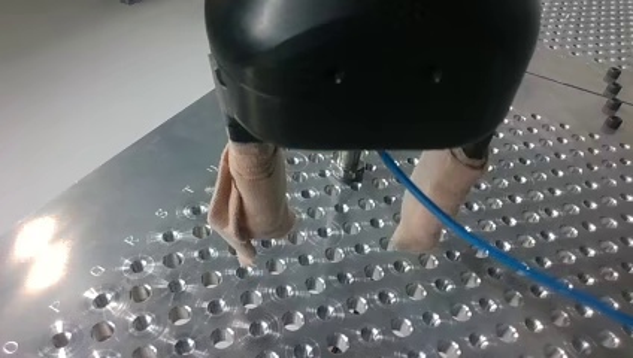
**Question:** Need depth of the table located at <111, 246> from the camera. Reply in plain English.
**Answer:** Along the camera's viewing axis, the table located at <111, 246> is 20.4 cm out.

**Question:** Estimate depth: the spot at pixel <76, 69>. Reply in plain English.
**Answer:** In this image, the depth of the spot at pixel <76, 69> is roughly 31.0 cm.

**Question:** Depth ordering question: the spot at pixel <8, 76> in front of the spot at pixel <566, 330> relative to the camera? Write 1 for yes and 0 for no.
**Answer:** 0

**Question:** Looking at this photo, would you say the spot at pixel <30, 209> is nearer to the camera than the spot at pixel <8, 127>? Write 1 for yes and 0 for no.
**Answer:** 1

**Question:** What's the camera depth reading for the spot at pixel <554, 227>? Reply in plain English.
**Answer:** The spot at pixel <554, 227> has a depth from the camera of 24.4 cm.

